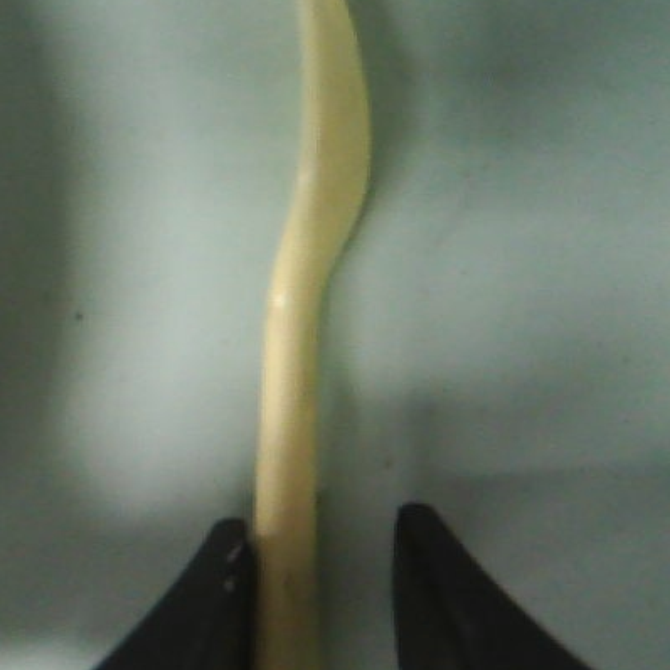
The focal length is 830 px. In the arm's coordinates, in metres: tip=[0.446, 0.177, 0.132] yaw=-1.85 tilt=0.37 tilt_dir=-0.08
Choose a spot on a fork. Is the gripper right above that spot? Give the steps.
Fork: at (293, 386)
Spot straight below the gripper: (338, 572)
Error right in the picture ≈ -0.006 m
Error up in the picture ≈ 0.027 m
Picture right, in the arm's axes = (cos(yaw), sin(yaw)) = (cos(-1.85), sin(-1.85)) = (-0.276, -0.961)
Picture up, in the arm's axes = (-sin(yaw), cos(yaw)) = (0.961, -0.276)
Move = error right * picture right + error up * picture up = -0.006 * (-0.276, -0.961) + 0.027 * (0.961, -0.276) = (0.028, -0.002) m
New position = tip + move = (0.446, 0.177) + (0.028, -0.002) = (0.474, 0.175) m
Length of the move = sqrt(0.028^2 + (-0.002)^2) = 0.028 m
Lined up (within 0.02 m)? 0.028 >= 0.02, so no
